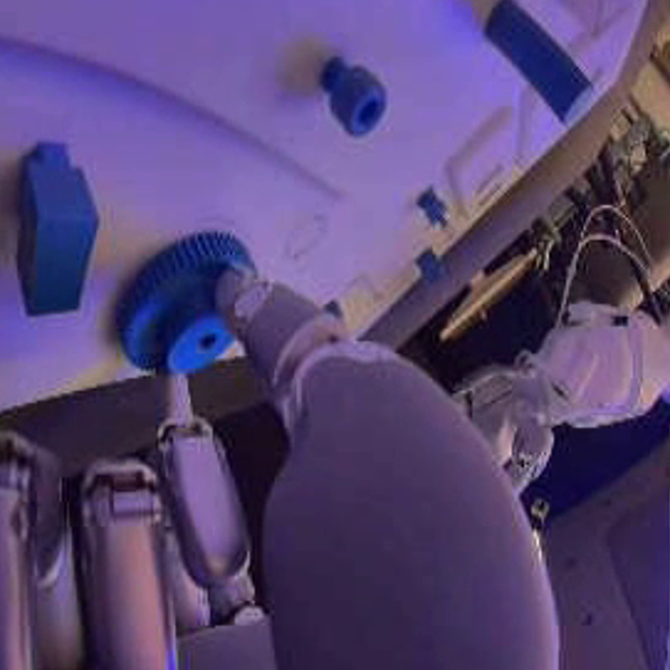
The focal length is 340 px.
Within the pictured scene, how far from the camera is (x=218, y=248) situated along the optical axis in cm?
11.6

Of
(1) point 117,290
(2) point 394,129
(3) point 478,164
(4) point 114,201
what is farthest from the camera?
(3) point 478,164

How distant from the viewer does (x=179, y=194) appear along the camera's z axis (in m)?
0.095

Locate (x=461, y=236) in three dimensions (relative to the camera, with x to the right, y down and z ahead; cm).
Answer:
(14.3, -9.2, 37.2)

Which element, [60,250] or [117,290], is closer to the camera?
[60,250]

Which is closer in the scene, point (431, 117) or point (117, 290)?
point (117, 290)

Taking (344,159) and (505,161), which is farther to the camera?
(505,161)

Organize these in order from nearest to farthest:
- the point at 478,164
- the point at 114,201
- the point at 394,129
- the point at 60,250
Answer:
the point at 60,250
the point at 114,201
the point at 394,129
the point at 478,164

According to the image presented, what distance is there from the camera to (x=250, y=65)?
0.072 metres

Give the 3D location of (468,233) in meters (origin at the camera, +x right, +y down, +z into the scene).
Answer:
(0.158, -0.099, 0.385)

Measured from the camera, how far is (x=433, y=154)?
0.186m

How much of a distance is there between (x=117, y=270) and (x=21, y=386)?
61 mm

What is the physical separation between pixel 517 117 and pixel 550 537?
2.864m

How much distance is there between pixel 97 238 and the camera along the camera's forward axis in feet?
0.268

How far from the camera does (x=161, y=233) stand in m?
0.101

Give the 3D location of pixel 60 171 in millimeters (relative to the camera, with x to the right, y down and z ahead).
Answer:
(-54, -31, 52)

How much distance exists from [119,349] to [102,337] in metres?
0.015

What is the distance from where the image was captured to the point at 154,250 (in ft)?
0.341

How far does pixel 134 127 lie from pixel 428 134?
0.454 ft

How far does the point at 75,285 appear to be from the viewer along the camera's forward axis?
57 mm

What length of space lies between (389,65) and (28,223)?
11.0 cm

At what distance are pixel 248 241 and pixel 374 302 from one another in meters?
0.230

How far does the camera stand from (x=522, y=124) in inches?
8.47
